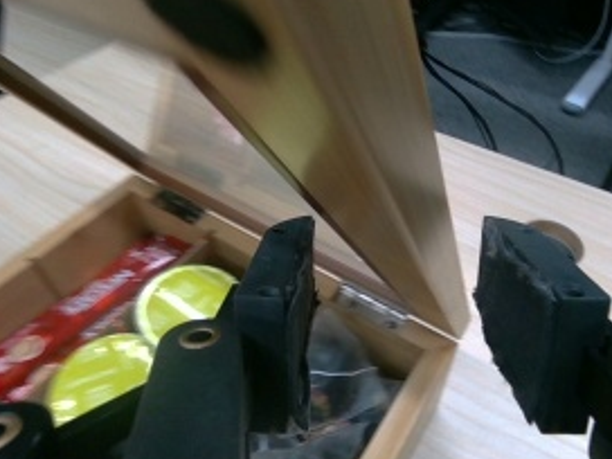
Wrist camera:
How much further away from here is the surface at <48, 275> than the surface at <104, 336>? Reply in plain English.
Something like 4.7 centimeters.
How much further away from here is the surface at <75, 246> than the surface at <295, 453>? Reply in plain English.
Something like 9.1 centimeters.
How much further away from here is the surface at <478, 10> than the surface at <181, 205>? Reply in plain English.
Something like 169.4 centimeters.
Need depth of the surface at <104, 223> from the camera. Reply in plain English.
Estimated at 31.1 centimeters.
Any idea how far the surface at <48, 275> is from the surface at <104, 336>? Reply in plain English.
Estimated: 7.3 centimeters.
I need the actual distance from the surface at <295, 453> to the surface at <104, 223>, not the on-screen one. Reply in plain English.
Around 18.4 centimeters.
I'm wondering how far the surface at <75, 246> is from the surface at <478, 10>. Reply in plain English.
Estimated: 213.0 centimeters.
